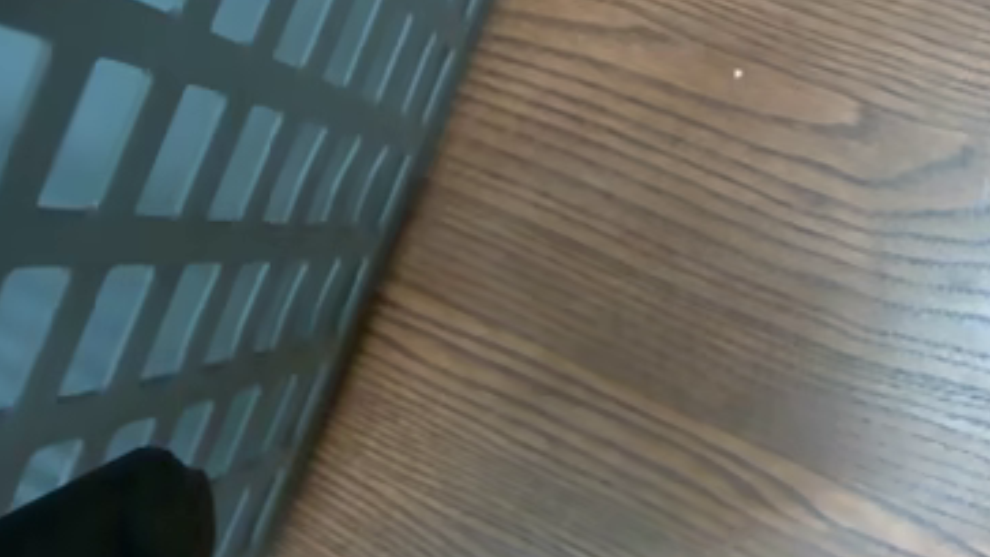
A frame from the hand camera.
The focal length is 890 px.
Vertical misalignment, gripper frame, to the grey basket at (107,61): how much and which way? up by 0.028 m
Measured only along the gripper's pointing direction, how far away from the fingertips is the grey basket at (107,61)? 0.067 m
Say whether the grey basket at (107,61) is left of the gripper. yep
